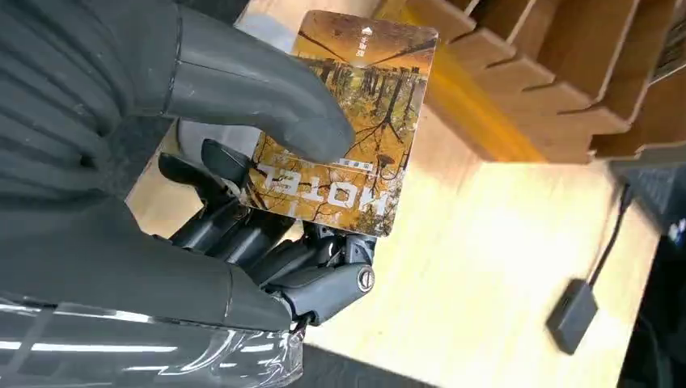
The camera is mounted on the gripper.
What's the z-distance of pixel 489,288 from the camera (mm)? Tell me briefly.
The depth is 335 mm.
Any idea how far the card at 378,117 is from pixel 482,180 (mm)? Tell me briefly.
227 mm or so.
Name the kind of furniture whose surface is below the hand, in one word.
Table
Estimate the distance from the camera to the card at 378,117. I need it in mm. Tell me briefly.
Looks like 128 mm.
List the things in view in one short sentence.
There is a robotic hand, a card with a tree picture, a wooden slotted rack, and a small black device on a cable.
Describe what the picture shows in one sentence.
A dark robotic hand holds a card with an autumn tree scene and the word "MOTEL" above a light wooden table, near a wooden rack with slots.
